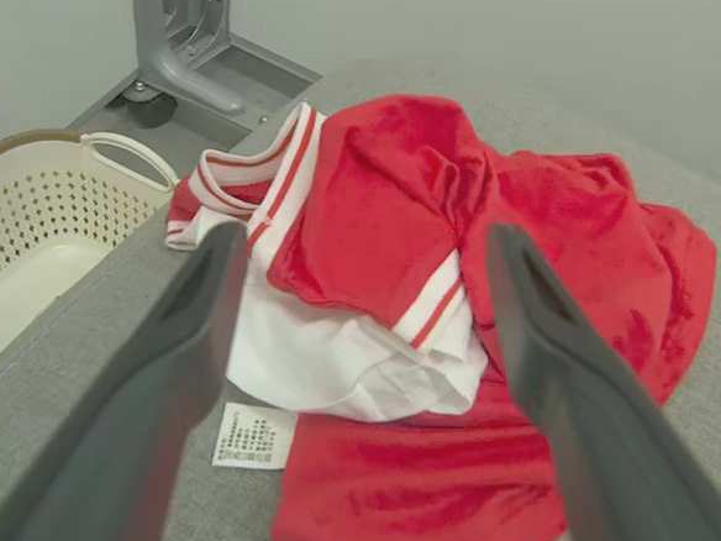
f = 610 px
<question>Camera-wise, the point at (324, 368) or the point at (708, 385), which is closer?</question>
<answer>the point at (324, 368)</answer>
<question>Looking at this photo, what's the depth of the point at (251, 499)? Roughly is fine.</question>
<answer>23cm</answer>
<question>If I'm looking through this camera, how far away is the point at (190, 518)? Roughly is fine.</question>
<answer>23cm</answer>
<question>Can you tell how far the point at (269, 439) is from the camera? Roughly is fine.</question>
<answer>24cm</answer>
